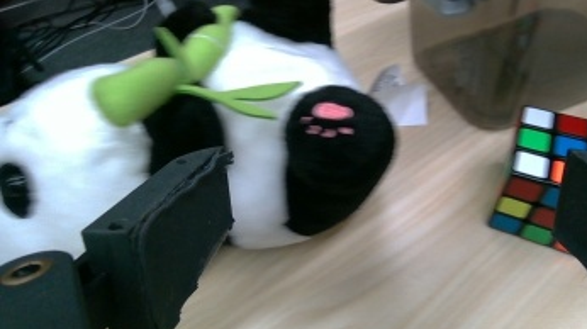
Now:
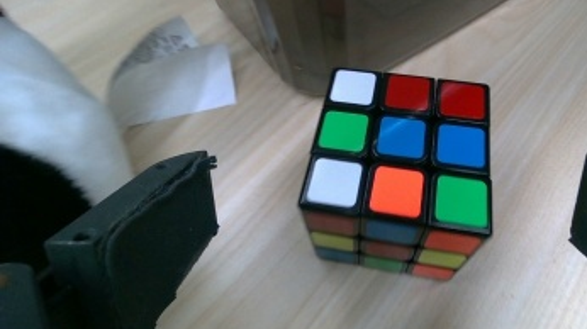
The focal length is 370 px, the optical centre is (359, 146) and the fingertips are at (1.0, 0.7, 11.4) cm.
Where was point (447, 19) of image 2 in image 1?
[584, 89]
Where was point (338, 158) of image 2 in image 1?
[532, 153]
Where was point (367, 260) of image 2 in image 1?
[526, 229]
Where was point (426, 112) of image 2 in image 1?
[586, 138]
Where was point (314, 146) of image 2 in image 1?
[516, 146]
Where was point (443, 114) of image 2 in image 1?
out of view
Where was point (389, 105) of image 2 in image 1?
[562, 131]
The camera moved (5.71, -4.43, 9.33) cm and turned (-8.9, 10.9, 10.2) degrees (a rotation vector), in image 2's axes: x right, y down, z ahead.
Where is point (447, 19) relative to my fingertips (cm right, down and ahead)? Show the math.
Match in image 1: (584, 89)
Lens distortion: small, but the parallax is too slight for a reliable depth
Estimated depth ≈ 20.6 cm
Right of the camera = (x - centre x) · depth / focal length = (447 - 359) · 20.6 / 370 = 4.9 cm
Down from the camera = (y - centre y) · depth / focal length = (19 - 146) · 20.6 / 370 = -7.1 cm
Offset = (right, down, depth) - fingertips = (4.9, -7.1, 20.6) - (1.0, 0.7, 11.4) = (3.9, -7.8, 9.2) cm
Is that point where the fingertips would close? no
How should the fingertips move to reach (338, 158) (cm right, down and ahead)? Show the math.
Match in image 1: (532, 153)
Lens distortion: small
Corrected for the turn = (532, 153) rotated by (8.9, -10.9, -10.2) degrees = (448, 74)
Shift in x = 448 - 338 = 110 px
Pixels from centre = 448 - 359 = 89 px
Depth = (focal length · move right - pixels from centre · move ahead) / shift = (370 · 5.71 - 89 · 9.33) / 110 = (2112.7 - 830.37) / 110 = 1282.33 / 110 = 11.7 cm
Right of the camera = (x - centre x) · depth / focal length = (338 - 359) · 11.7 / 370 = -0.7 cm
Down from the camera = (y - centre y) · depth / focal length = (158 - 146) · 11.7 / 370 = 0.4 cm
Offset = (right, down, depth) - fingertips = (-0.7, 0.4, 11.7) - (1.0, 0.7, 11.4) = (-1.7, -0.3, 0.3) cm
Is that point where the fingertips would close? yes
